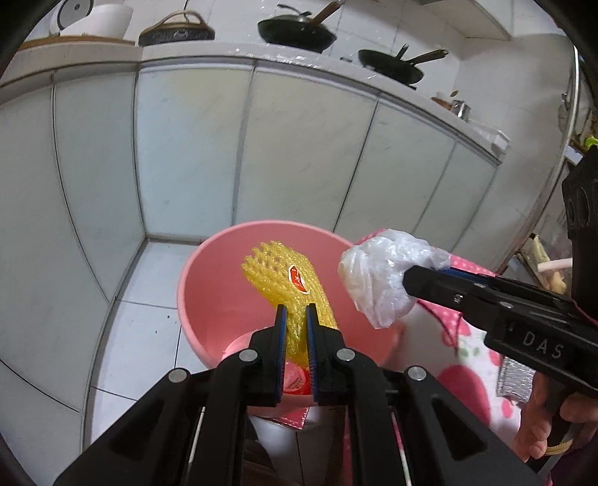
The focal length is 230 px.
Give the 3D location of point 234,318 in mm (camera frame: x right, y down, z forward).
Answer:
(-95, 99, 333)

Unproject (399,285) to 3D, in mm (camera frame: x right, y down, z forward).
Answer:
(62, 19, 129)

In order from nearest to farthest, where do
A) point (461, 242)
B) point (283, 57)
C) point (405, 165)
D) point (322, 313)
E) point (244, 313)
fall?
point (322, 313), point (244, 313), point (283, 57), point (405, 165), point (461, 242)

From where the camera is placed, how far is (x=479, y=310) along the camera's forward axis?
0.076 m

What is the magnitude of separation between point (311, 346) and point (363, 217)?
0.863m

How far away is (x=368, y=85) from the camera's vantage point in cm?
55.0

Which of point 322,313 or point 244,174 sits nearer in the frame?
point 322,313

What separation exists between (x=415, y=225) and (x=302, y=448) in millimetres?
968

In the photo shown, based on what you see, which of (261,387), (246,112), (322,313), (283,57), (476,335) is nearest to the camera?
(261,387)

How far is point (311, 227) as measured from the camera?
0.985ft

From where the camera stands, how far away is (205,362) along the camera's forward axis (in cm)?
14.1

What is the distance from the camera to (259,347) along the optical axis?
8.9 cm

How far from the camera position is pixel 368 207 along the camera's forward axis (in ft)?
2.827

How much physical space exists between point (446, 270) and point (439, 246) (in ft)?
3.809

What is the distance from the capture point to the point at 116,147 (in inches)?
18.06

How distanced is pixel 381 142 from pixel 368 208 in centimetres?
26.8

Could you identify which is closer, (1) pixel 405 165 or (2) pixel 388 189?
(1) pixel 405 165

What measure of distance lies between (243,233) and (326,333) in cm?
20.4

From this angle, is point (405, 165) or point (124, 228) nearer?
point (124, 228)

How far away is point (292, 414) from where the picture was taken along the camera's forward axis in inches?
12.15

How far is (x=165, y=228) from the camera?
0.804 metres

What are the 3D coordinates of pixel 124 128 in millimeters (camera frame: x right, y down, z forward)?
(-523, -380, 471)

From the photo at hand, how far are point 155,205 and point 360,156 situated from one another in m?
0.761
